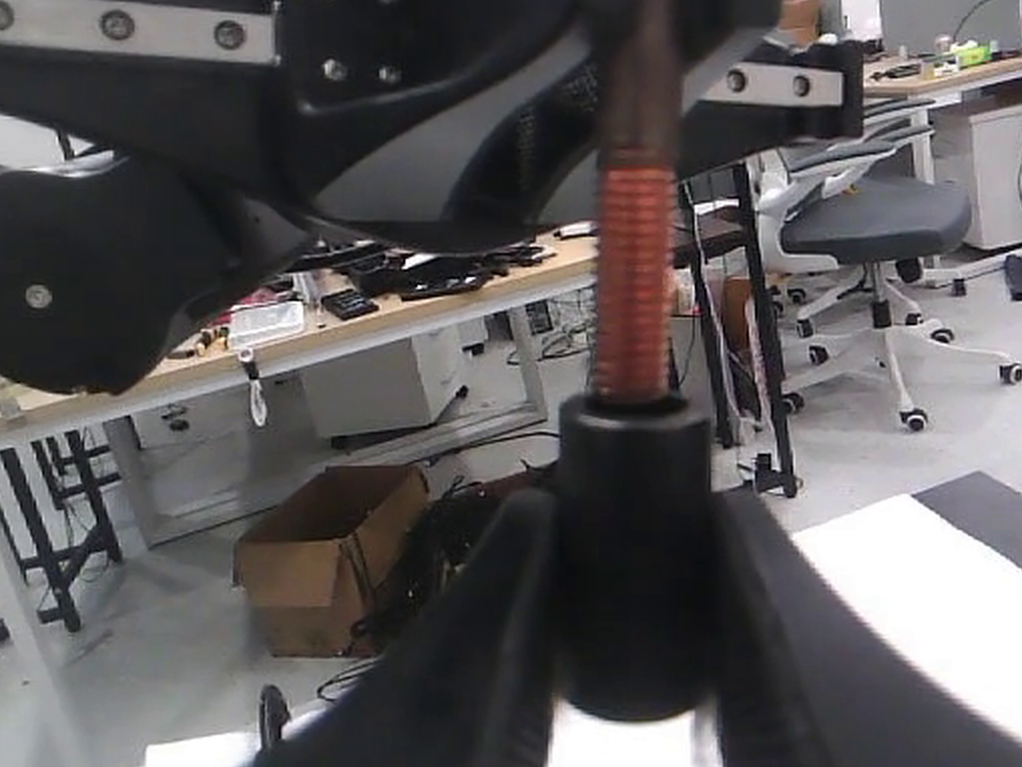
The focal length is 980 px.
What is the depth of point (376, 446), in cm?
293.4
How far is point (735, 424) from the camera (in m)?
2.614
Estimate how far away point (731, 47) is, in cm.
10.8
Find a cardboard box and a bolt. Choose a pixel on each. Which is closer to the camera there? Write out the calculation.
Cardboard box: at (316, 563), depth ≈ 192.7 cm
Bolt: at (231, 37), depth ≈ 15.6 cm
Compare the depths: 15.6 < 192.7
Answer: bolt
